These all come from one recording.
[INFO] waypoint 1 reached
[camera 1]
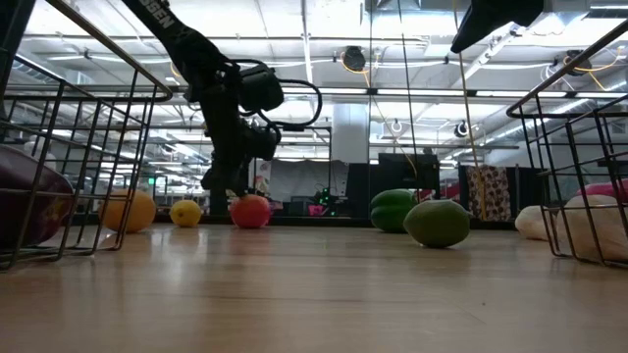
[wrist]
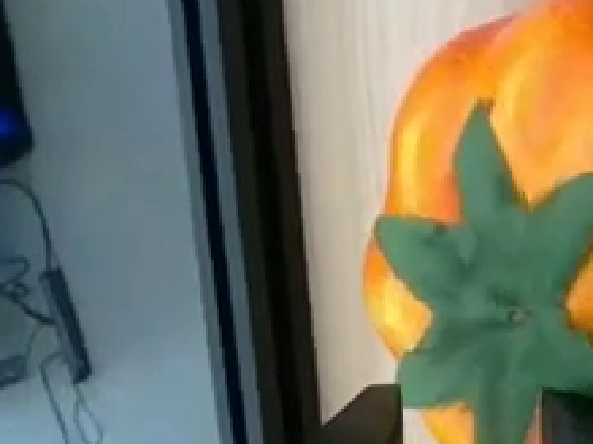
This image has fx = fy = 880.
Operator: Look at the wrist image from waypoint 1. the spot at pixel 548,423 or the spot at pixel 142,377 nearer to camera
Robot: The spot at pixel 548,423
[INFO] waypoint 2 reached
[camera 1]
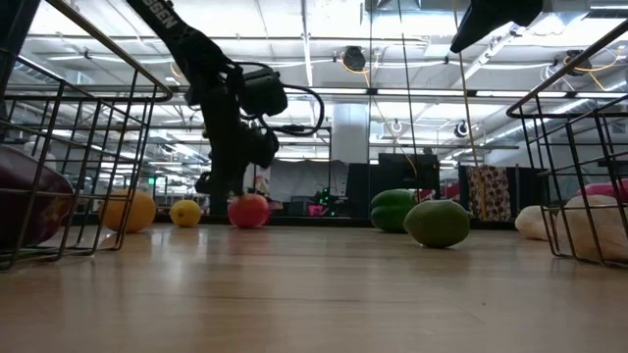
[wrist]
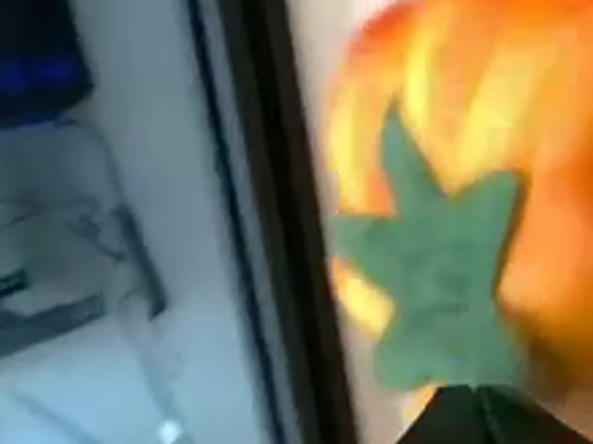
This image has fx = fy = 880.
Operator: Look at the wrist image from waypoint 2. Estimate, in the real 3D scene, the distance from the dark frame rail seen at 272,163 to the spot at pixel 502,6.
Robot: 0.13 meters
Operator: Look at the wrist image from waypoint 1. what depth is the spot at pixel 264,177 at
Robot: 0.22 meters
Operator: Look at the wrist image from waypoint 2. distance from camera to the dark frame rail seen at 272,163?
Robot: 0.23 meters
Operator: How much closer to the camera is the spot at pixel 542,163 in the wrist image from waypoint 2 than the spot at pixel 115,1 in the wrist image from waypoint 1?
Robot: 1.72 meters
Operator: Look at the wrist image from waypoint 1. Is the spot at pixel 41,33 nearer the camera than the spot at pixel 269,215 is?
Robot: No
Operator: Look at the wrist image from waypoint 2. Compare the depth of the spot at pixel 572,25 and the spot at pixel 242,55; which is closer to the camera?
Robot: The spot at pixel 572,25
